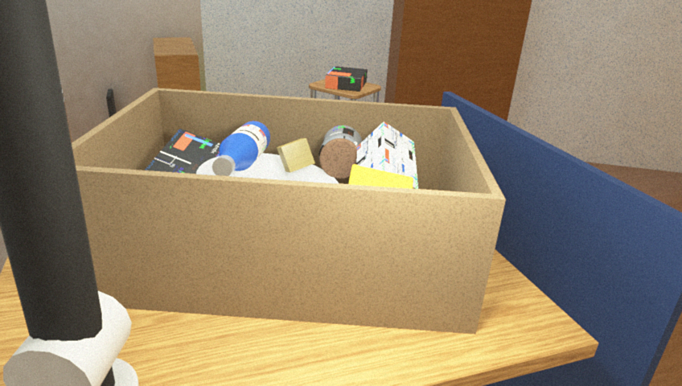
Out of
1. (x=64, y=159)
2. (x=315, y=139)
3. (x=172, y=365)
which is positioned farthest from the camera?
(x=315, y=139)

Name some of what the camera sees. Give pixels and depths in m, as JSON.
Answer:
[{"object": "block", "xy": [295, 155], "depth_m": 0.883}, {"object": "box", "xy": [346, 79], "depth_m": 1.016}, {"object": "bottle", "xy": [241, 149], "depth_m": 0.788}, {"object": "jar", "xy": [339, 151], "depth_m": 0.900}]

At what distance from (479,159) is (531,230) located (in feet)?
1.14

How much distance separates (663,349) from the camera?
782 mm

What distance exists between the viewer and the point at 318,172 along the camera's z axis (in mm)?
931

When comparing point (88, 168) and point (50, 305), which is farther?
point (88, 168)

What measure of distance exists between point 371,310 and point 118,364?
333 mm

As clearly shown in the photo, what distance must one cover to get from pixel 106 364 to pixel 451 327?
45.3cm

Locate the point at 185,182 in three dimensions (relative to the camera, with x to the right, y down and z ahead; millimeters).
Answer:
(-199, -14, 645)

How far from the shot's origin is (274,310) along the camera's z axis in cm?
73.0

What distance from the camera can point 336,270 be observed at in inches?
27.34

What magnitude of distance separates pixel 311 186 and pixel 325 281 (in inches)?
5.82

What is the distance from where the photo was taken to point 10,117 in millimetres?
390

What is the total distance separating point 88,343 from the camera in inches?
19.91

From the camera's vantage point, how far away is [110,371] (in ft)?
1.83

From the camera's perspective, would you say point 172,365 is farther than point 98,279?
No

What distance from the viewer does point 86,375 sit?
0.49 m

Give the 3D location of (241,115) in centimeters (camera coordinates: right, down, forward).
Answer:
(-19.8, -15.5, 100.7)
